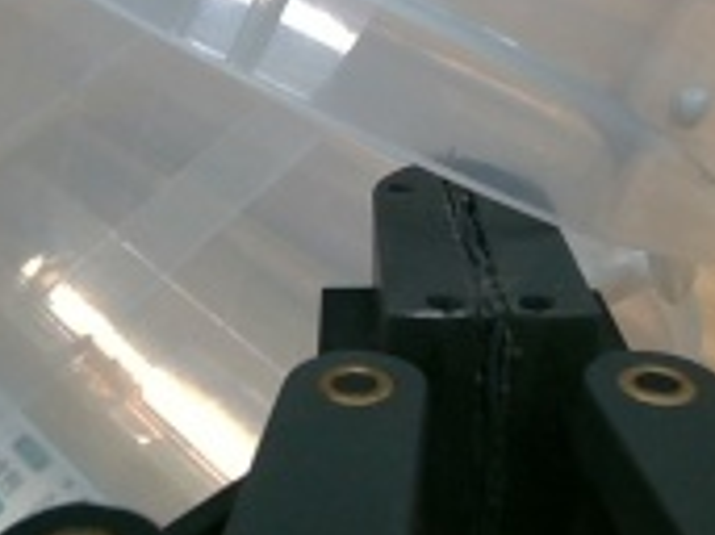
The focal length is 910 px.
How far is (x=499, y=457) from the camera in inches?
3.37

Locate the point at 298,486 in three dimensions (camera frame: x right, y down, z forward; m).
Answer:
(-0.004, 0.015, 0.064)

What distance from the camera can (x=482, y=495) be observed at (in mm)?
87

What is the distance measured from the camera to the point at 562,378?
3.31 inches

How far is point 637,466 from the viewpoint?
6.5cm

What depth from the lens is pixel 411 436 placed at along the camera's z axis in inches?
2.71

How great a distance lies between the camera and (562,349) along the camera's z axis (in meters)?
0.084

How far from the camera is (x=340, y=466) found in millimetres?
66

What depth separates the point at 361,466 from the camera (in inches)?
2.59

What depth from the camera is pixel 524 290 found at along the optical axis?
0.087 meters
